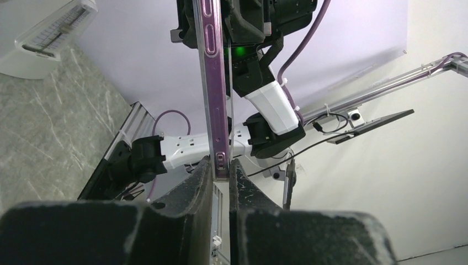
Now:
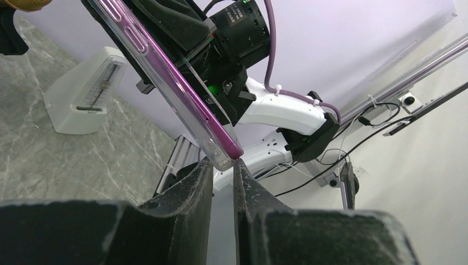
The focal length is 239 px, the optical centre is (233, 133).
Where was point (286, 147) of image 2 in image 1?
[249, 140]
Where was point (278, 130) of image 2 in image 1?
[244, 124]
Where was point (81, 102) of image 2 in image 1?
[31, 41]
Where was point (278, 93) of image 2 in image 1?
moved
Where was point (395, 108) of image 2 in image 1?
[343, 120]
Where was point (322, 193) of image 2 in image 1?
[262, 182]
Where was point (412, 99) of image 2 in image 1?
[358, 115]
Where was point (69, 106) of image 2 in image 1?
[14, 42]
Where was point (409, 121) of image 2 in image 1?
[353, 135]
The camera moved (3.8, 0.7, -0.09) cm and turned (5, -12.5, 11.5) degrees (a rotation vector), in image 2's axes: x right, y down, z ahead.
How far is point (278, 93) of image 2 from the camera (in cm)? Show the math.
In image 1: it moved, so can't triangulate
Depth ≈ 37.7 cm
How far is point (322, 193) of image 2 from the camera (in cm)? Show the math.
In image 1: (262, 182)
Lens distortion: small
With the camera's turn undone = (262, 182) rotated by (-5, 12.5, -11.5) degrees = (331, 195)
Parallax in x = 331 − 322 = 9 px, too small to triangulate
Depth ≈ 111.2 cm
